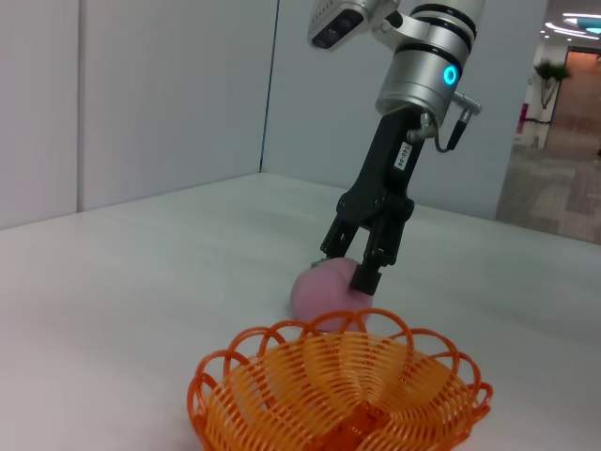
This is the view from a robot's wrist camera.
**Question:** Find out if the spot at [59, 298] is farther than 40 inches from the camera
Write 1 for yes and 0 for no.
**Answer:** 0

**Question:** Is the spot at [60, 418] or is the spot at [439, 359] the farther one from the camera?
**Answer:** the spot at [439, 359]

**Question:** Which is closer to the camera if you compare the spot at [320, 430] and the spot at [256, 102]?
**Answer:** the spot at [320, 430]

**Question:** Depth estimate for the spot at [436, 427], please. I need it in inches.
**Answer:** 11.8 inches

**Question:** How far are the spot at [436, 427] and the spot at [247, 163] from each other? I need it in inches.
**Answer:** 23.9 inches

**Question:** Calculate the distance from the spot at [60, 418] to the spot at [59, 298]. I need it in inches.
**Answer:** 5.6 inches

